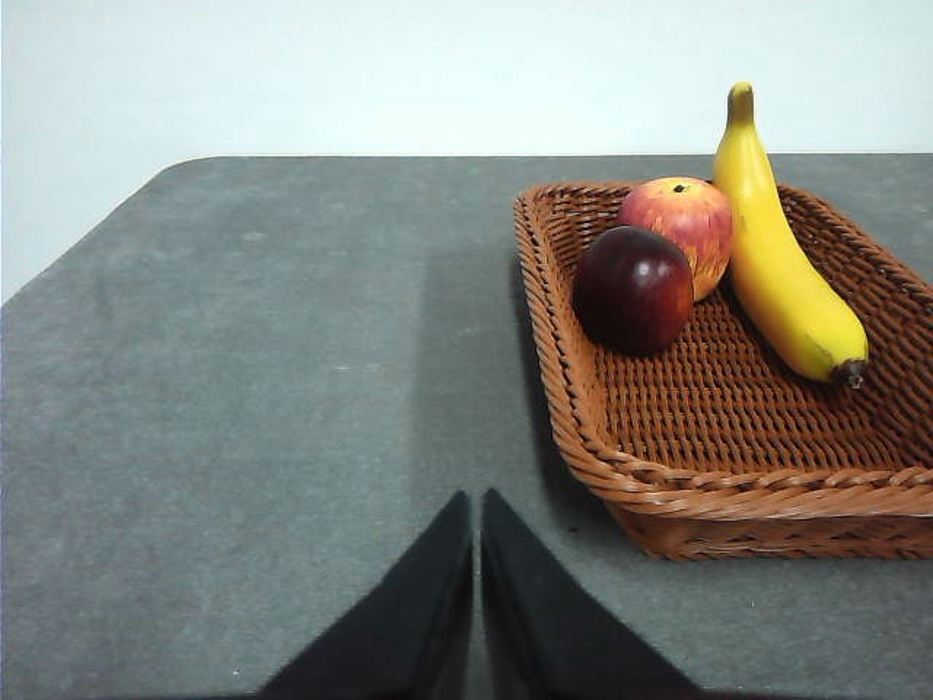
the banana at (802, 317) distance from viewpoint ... 33.0 cm
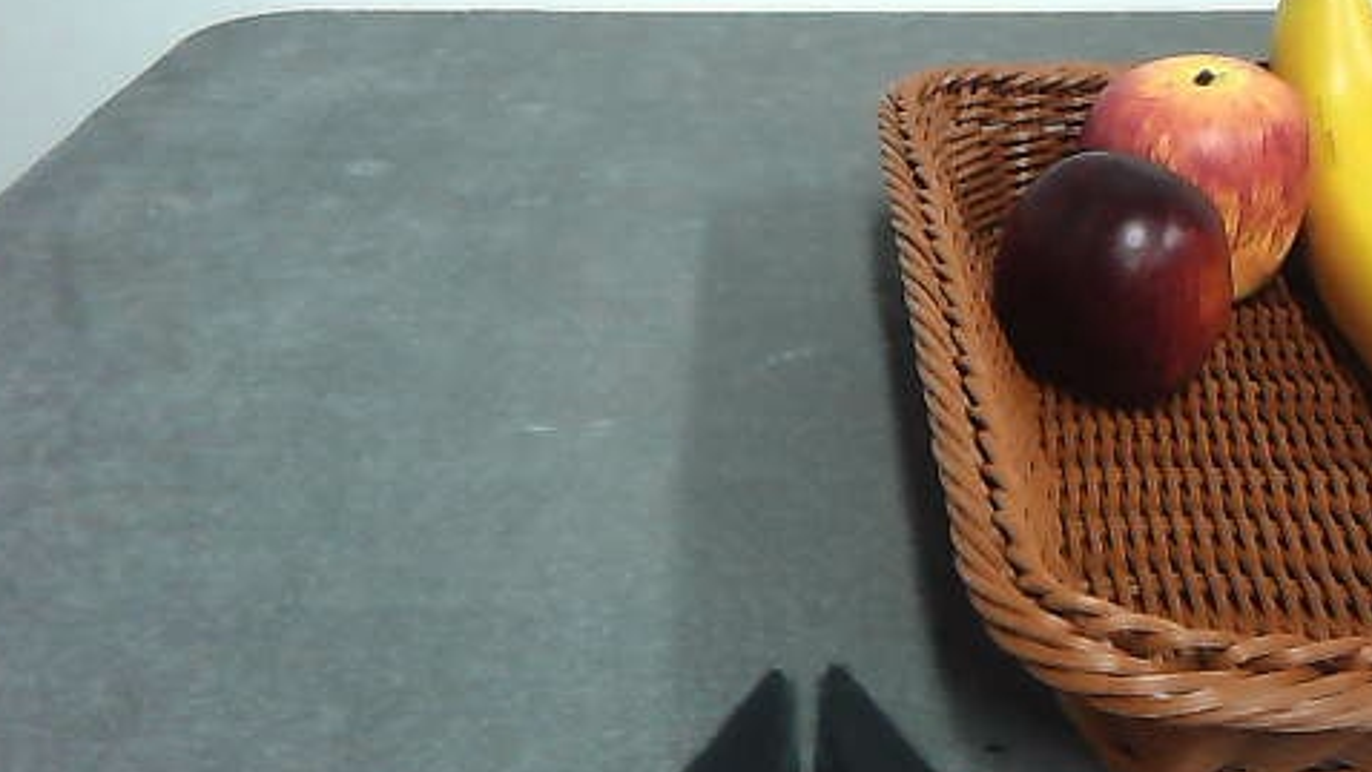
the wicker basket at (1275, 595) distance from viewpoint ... 29.8 cm
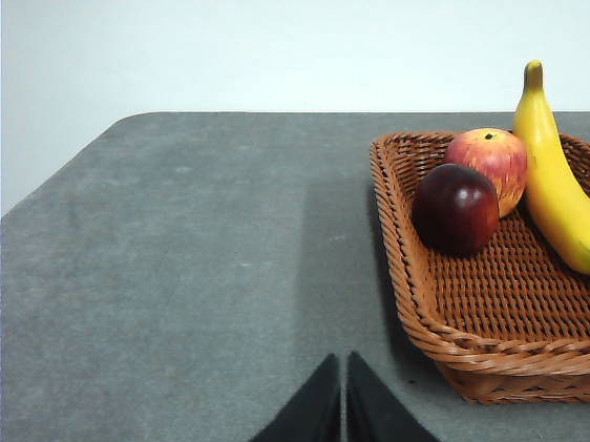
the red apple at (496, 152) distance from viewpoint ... 36.9 cm
